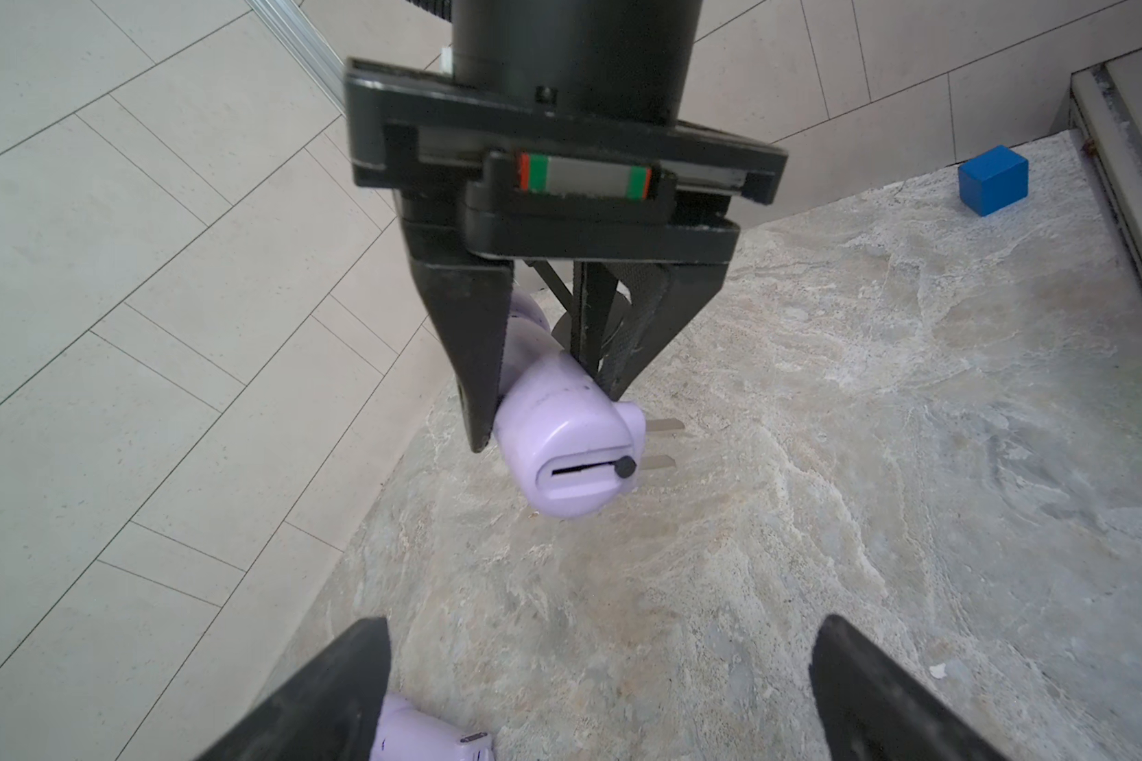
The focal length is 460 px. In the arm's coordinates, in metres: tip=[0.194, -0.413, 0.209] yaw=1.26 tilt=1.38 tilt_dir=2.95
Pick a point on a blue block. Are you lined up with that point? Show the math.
Blue block: at (993, 179)
Where the gripper would land if it went straight down: below the image
Gap right in the image ≈ 0.230 m
Gap up in the image ≈ 0.293 m
Image right, in the arm's axes = (cos(yaw), sin(yaw)) = (cos(1.26), sin(1.26)) = (0.306, 0.952)
Image up, in the arm's axes = (-sin(yaw), cos(yaw)) = (-0.952, 0.306)
Move = gap right × image right + gap up × image up = 0.230 × (0.306, 0.952) + 0.293 × (-0.952, 0.306) = (-0.209, 0.309) m
Goal = tip + move = (0.194, -0.413) + (-0.209, 0.309) = (-0.015, -0.104) m
Distance to move = √((-0.209)² + 0.309²) = 0.373 m
Lined up (within 0.02 m)? 0.373 ≥ 0.02, so no
